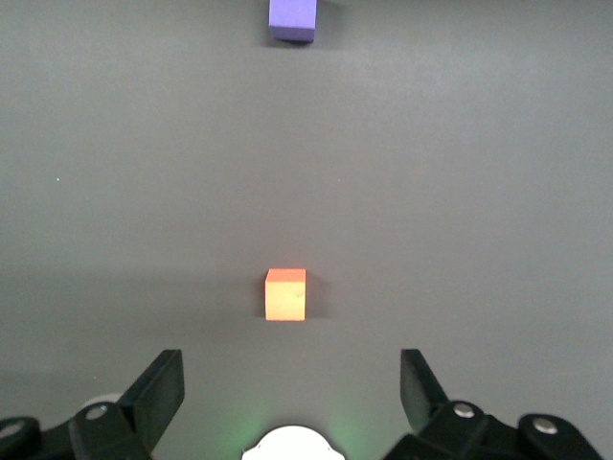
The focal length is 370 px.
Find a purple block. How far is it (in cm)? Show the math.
Pixel: (290, 16)
Endpoints: (269, 21), (315, 21)
Apparent size = 315 - 269 = 46 px
True size ~ 6.0 cm
Distance = focal length * true size / apparent size = 370 * 6.0 / 46 = 48.3 cm
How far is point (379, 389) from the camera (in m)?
0.661
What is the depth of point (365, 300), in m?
0.625
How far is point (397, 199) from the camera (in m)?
0.590
